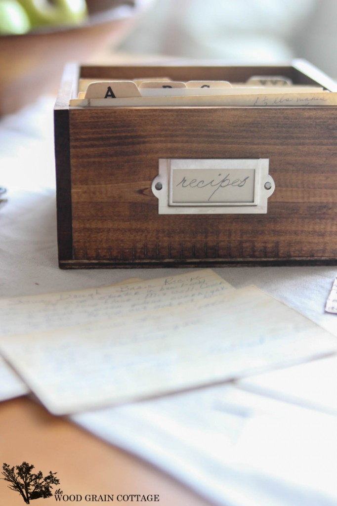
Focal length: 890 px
Relative to the camera, the metal label holder sits at a depth of 52.9cm.
Relative to the camera, the letter a tab sits at a depth of 51.3cm.
Relative to the camera, the surface at (27,429) sits at a depth of 41.4cm.
